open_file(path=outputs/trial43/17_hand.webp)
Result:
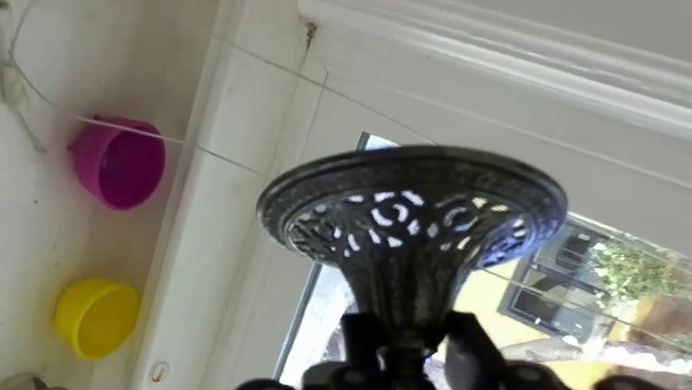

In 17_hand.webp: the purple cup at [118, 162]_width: 63 millimeters.
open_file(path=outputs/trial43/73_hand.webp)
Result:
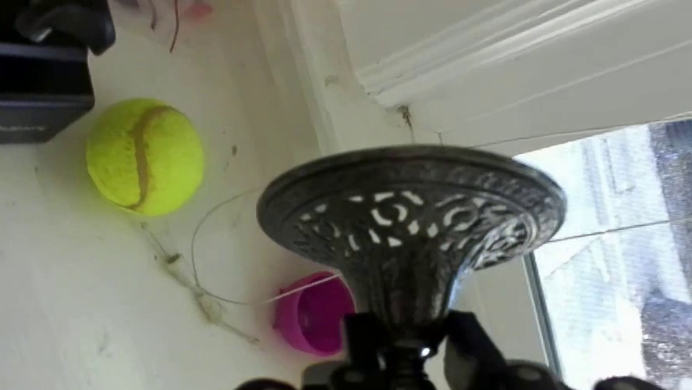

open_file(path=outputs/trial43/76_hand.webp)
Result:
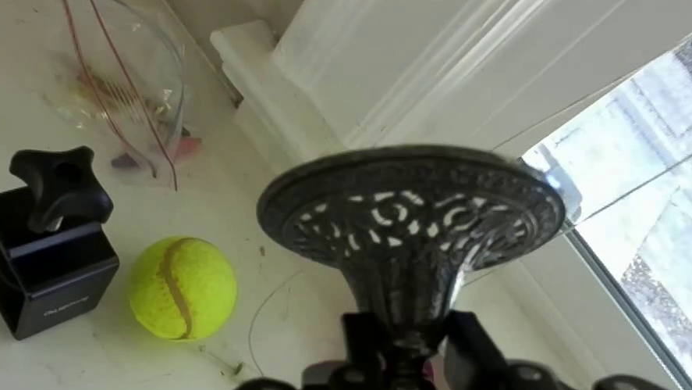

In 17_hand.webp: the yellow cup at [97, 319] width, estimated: 59 millimeters.
